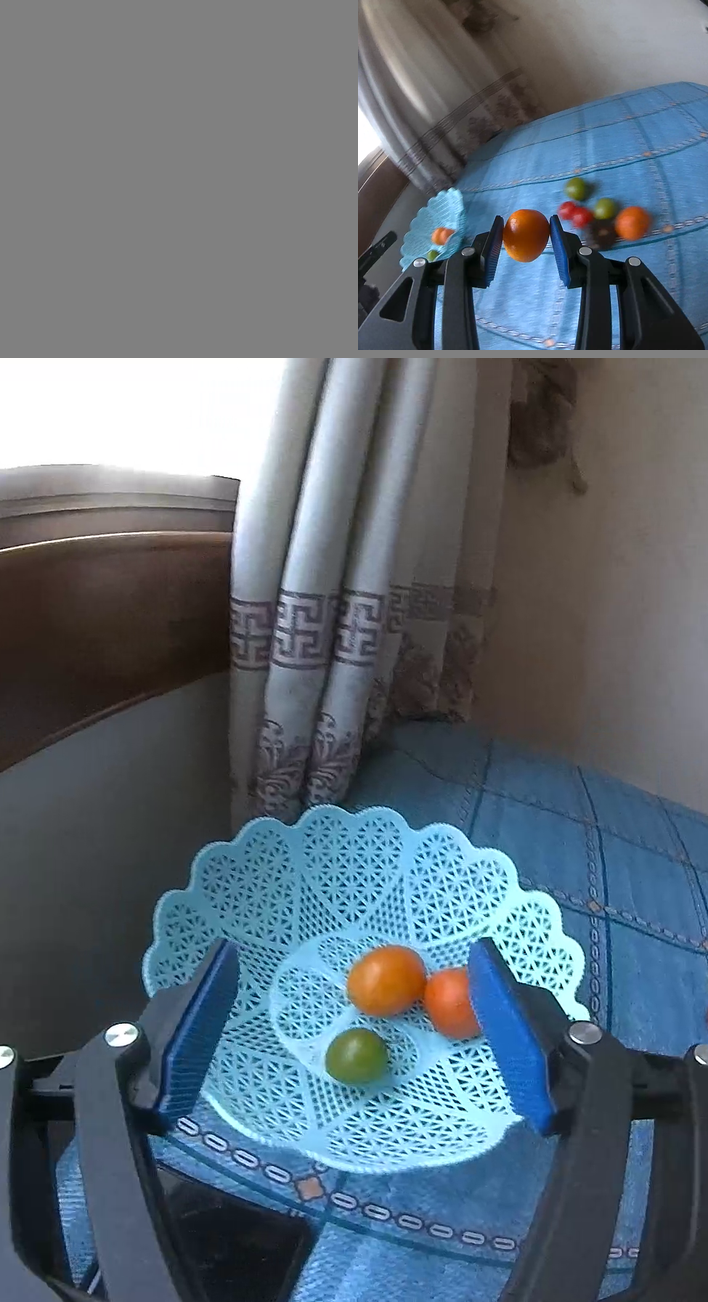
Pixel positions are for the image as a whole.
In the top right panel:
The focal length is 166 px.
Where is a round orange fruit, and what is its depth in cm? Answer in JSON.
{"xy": [526, 236], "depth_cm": 10.9}
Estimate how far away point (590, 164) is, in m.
0.267
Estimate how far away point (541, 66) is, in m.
0.895
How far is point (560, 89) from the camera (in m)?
0.977
